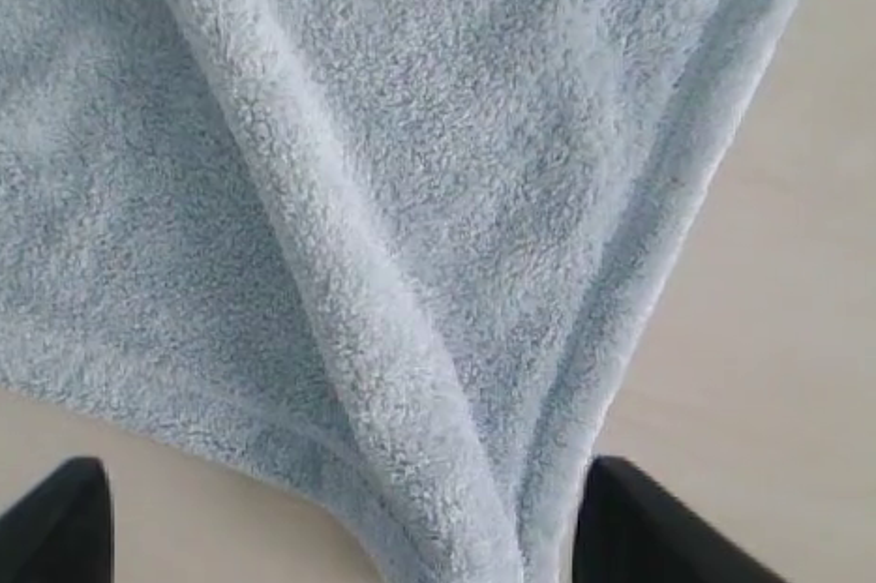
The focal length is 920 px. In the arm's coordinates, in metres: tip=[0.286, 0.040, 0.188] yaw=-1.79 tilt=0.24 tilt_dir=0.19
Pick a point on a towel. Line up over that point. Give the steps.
Towel: pixel (293, 171)
Going straight down, the gripper lands at: (394, 303)
Error right in the image ≈ -0.036 m
Error up in the image ≈ 0.041 m
Image right, in the arm's axes = (cos(yaw), sin(yaw)) = (cos(-1.79), sin(-1.79)) = (-0.217, -0.976)
Image up, in the arm's axes = (-sin(yaw), cos(yaw)) = (0.976, -0.217)
Move = error right × image right + error up × image up = -0.036 × (-0.217, -0.976) + 0.041 × (0.976, -0.217) = (0.048, 0.026) m
Goal = tip + move = (0.286, 0.040) + (0.048, 0.026) = (0.334, 0.066) m
Distance to move = √(0.048² + 0.026²) = 0.055 m
Already lined up (within 0.02 m)? 0.055 ≥ 0.02, so no
